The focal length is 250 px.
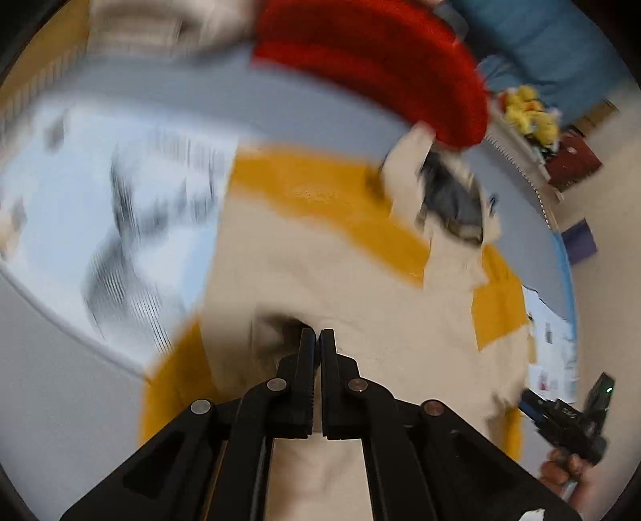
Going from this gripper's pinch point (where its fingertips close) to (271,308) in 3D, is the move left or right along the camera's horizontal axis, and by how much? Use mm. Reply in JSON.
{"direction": "left", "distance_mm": 40}

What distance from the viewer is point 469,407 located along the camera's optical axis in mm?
263

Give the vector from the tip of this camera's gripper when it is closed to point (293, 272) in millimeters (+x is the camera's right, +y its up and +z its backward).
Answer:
(-23, 33, -93)

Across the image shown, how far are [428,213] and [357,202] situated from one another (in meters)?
0.119

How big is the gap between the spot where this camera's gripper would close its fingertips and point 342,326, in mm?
106

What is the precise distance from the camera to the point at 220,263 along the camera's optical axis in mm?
204

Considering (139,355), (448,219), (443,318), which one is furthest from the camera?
(448,219)

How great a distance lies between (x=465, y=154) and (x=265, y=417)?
0.783 m

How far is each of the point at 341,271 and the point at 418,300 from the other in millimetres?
114

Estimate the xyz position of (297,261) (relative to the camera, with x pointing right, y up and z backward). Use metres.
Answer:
(-0.020, 0.009, -0.227)

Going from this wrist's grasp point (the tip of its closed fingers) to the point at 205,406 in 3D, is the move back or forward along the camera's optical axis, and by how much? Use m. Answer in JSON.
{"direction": "back", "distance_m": 0.068}

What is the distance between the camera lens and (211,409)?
0.062 meters

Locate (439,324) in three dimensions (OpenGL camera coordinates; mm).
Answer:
(158, -69, -292)

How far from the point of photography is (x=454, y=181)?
0.368 m

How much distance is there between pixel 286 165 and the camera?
285 mm

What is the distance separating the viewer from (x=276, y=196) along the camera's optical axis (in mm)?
254

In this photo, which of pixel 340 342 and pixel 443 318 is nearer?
pixel 340 342

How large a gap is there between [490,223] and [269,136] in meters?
0.380

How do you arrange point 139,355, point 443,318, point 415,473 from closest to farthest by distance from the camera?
1. point 415,473
2. point 139,355
3. point 443,318

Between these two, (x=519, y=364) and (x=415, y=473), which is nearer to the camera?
(x=415, y=473)

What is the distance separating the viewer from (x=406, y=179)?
308 millimetres

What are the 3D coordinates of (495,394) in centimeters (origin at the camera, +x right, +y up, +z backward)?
(29.2, -20.4, -29.1)

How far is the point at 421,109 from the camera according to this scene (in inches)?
16.50

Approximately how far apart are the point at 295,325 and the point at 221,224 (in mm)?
118

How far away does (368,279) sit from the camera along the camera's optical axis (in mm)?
262

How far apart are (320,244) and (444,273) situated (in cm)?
20.1

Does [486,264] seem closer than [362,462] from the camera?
No
